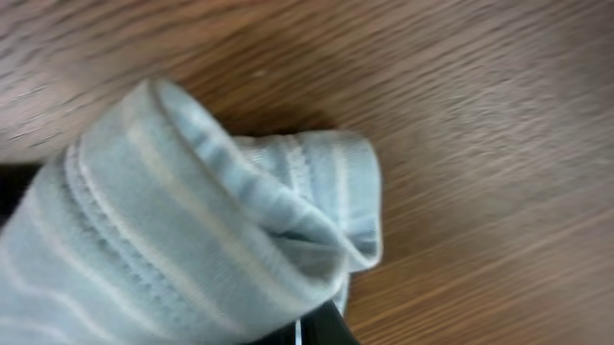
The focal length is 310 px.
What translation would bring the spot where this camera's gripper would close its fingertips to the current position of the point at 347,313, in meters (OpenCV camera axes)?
(0.018, 0.024, 0.032)

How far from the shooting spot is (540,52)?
0.284 feet

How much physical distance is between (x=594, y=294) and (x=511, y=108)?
12.1cm

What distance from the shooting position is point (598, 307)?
0.501 feet

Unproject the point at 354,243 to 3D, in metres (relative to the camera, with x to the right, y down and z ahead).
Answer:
(0.015, 0.022, 0.093)

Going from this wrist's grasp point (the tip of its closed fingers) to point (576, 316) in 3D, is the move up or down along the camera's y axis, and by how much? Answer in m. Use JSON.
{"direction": "down", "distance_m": 0.038}

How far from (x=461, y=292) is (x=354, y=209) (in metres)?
0.079

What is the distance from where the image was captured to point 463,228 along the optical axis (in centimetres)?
11.4

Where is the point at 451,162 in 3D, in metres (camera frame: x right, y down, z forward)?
(0.047, -0.003, 0.100)

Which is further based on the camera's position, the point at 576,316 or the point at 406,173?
the point at 576,316

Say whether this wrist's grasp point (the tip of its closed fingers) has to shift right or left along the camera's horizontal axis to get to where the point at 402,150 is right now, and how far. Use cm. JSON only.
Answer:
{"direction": "right", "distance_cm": 3.0}

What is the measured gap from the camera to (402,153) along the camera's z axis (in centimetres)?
9.6

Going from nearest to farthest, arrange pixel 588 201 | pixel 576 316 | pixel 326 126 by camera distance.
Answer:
pixel 326 126
pixel 588 201
pixel 576 316

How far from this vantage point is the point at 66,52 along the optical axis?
7.0 centimetres

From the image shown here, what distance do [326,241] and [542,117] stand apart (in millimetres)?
78

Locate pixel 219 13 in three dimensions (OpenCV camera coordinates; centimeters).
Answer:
(-1.9, -3.6, 7.1)

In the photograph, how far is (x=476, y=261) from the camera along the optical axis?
0.124 meters

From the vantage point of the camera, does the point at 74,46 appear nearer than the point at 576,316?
Yes

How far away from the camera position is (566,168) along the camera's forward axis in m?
0.108

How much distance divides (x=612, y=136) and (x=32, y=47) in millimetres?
169

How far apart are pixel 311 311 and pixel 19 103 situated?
0.083m

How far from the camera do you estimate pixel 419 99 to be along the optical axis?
0.088 metres

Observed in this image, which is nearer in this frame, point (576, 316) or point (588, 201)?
point (588, 201)

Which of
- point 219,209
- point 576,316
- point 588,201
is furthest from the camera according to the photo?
point 576,316

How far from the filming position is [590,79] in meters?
0.093

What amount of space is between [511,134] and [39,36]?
0.129 meters

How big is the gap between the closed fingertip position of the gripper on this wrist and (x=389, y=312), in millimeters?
57
